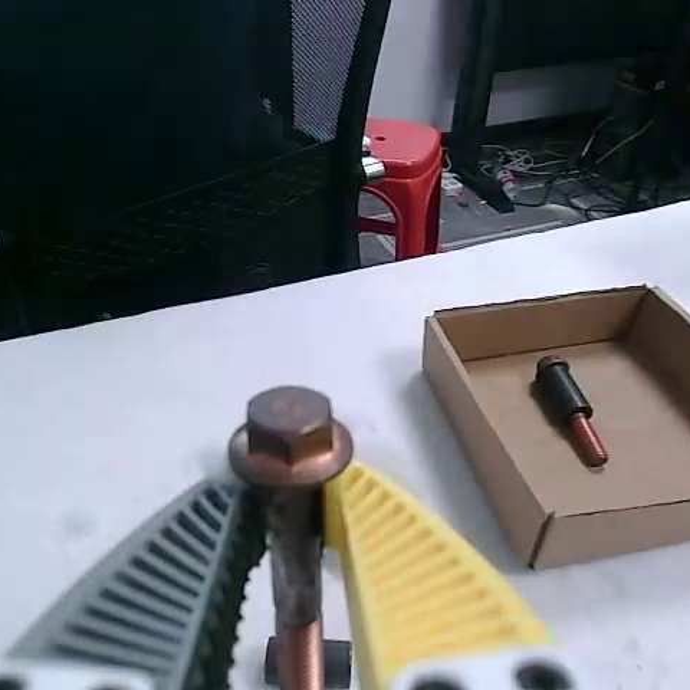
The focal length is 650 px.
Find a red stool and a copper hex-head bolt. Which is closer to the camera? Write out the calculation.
Red stool: at (408, 147), depth ≈ 157.3 cm
Copper hex-head bolt: at (565, 403), depth ≈ 37.3 cm
Comparison: 37.3 < 157.3
Closer: copper hex-head bolt
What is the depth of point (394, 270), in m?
0.52
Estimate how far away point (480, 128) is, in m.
2.27
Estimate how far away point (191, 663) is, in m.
0.08
